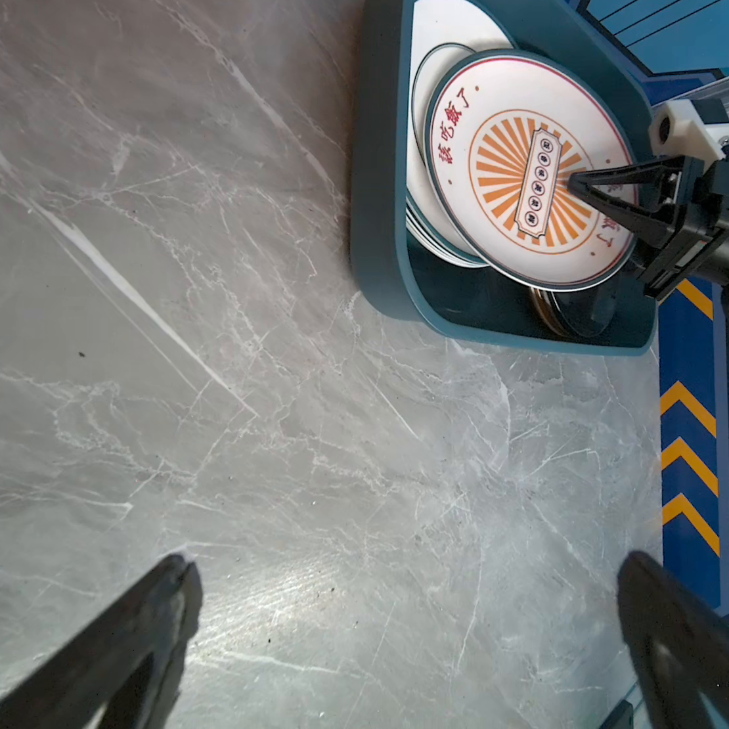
lateral correction for the sunburst plate at (516, 167) ... Right 9.3 cm
Cam view up-or-down from the gripper axis for the sunburst plate at (516, 167) ... Up
fingertip approach offset of the sunburst plate at (516, 167) ... 31.2 cm
